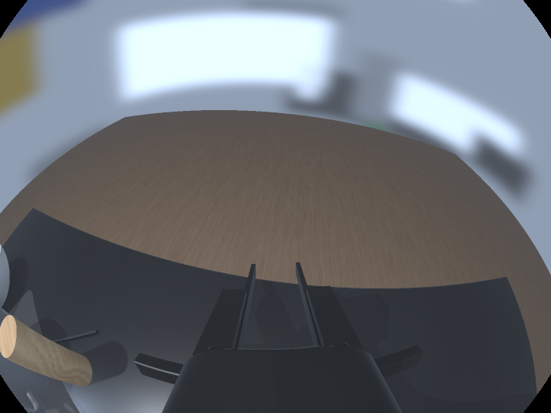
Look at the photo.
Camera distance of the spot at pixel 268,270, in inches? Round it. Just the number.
44
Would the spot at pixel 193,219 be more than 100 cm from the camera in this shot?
yes
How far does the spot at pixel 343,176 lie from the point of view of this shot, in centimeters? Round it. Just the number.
199
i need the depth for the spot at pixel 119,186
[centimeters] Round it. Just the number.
163
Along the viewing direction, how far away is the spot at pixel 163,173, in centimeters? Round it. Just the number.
184
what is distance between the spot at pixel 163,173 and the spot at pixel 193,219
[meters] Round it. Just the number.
0.86
